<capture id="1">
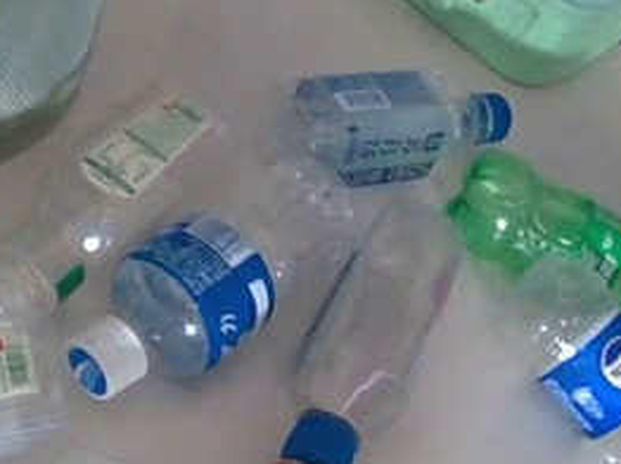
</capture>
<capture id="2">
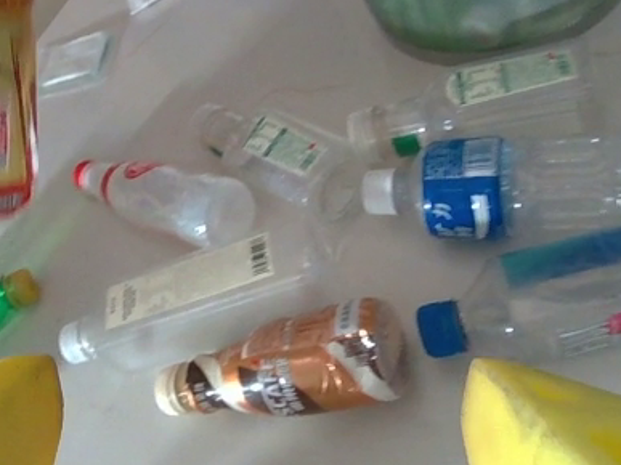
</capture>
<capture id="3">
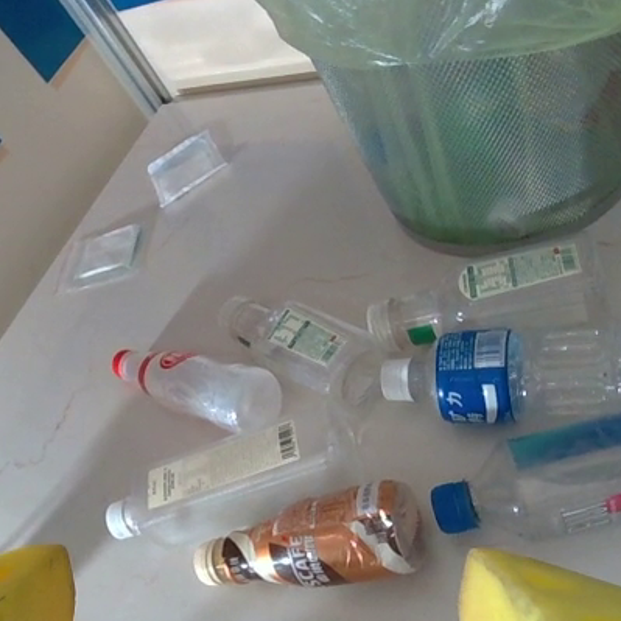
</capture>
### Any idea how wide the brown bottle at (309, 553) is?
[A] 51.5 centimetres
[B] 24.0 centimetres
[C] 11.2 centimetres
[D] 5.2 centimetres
D

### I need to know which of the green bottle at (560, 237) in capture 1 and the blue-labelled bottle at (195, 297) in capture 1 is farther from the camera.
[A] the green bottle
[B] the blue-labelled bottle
A

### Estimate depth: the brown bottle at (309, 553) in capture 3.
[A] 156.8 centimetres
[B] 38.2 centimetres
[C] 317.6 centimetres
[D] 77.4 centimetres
B

